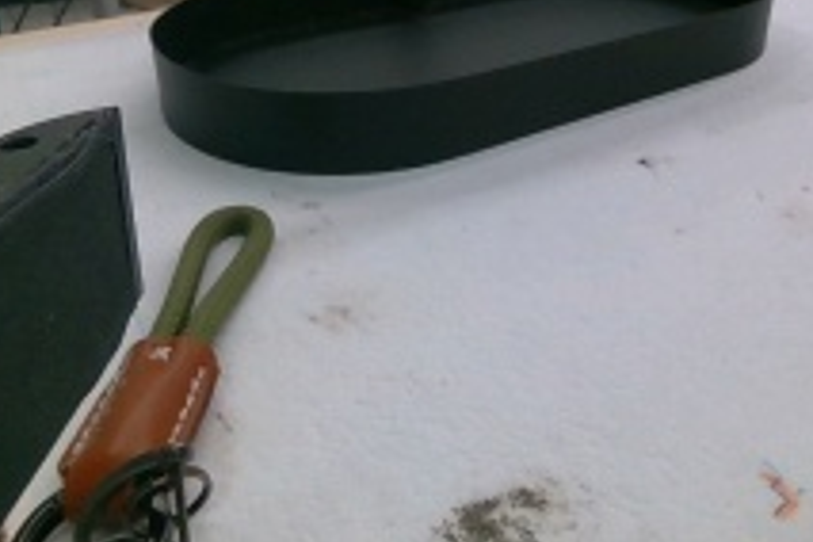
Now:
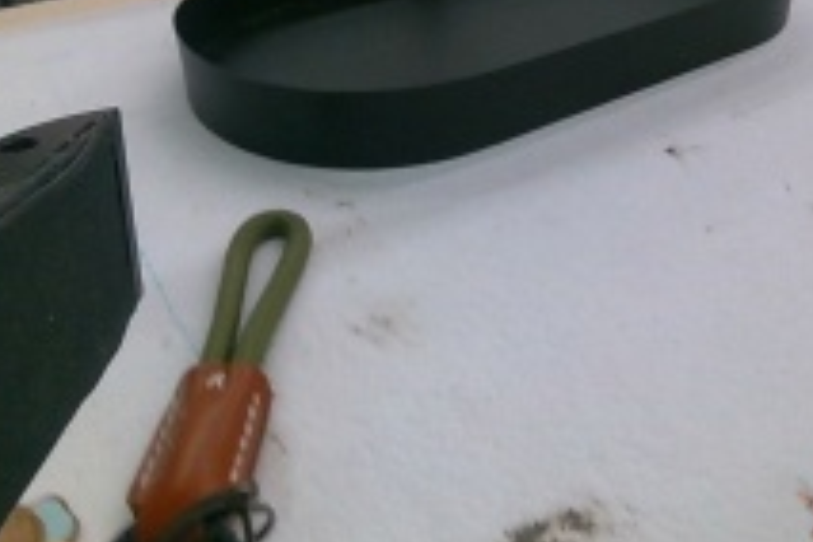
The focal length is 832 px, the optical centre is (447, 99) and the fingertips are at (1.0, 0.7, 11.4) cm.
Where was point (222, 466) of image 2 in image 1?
[158, 434]
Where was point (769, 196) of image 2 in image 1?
[740, 203]
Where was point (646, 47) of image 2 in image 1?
[622, 65]
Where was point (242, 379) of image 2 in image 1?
[189, 353]
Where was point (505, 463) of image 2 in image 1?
[458, 443]
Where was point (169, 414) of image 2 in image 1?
[111, 385]
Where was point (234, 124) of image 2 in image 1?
[208, 132]
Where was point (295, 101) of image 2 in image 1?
[271, 107]
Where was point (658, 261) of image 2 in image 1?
[625, 260]
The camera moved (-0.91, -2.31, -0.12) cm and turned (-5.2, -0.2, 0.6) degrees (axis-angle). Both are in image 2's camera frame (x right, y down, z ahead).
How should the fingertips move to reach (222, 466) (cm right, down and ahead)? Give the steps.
Same point in image 1: (158, 434)
Lens distortion: small
With the camera's turn undone = (158, 434) rotated by (5.2, 0.2, -0.6) degrees = (173, 352)
Parallax in y = 352 - 466 = -114 px
Pixels from centre = 352 - 99 = 253 px
Depth = (focal length × move down - pixels from centre × move ahead) / parallax = (832 × (-2.31) - 253 × (-0.12)) / (-114) = (-1921.92 - (-30.36)) / (-114) = -1891.56 / (-114) = 16.6 cm
Right of the camera = (x - centre x) × depth / focal length = (222 - 447) × 16.6 / 832 = -4.5 cm
Down from the camera = (y - centre y) × depth / focal length = (466 - 99) × 16.6 / 832 = 7.3 cm
From the fingertips = (right, down, depth) - fingertips = (-4.5, 7.3, 16.6) - (1.0, 0.7, 11.4) = (-5.5, 6.6, 5.2) cm
Between the fingers? no
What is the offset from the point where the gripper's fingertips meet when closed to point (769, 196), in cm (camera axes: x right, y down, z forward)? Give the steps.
Same point in image 1: (740, 203)
Lens distortion: small
With the camera's turn undone = (740, 203) rotated by (5.2, 0.2, -0.6) degrees = (742, 124)
Parallax in y = 124 - 196 = -72 px
Pixels from centre = 124 - 99 = 25 px
Depth = (focal length × move down - pixels from centre × move ahead) / parallax = (832 × (-2.31) - 25 × (-0.12)) / (-72) = (-1921.92 - (-3)) / (-72) = -1918.92 / (-72) = 26.7 cm
Right of the camera = (x - centre x) × depth / focal length = (769 - 447) × 26.7 / 832 = 10.3 cm
Down from the camera = (y - centre y) × depth / focal length = (196 - 99) × 26.7 / 832 = 3.1 cm
From the fingertips = (right, down, depth) - fingertips = (10.3, 3.1, 26.7) - (1.0, 0.7, 11.4) = (9.3, 2.4, 15.3) cm
Between the fingers? no
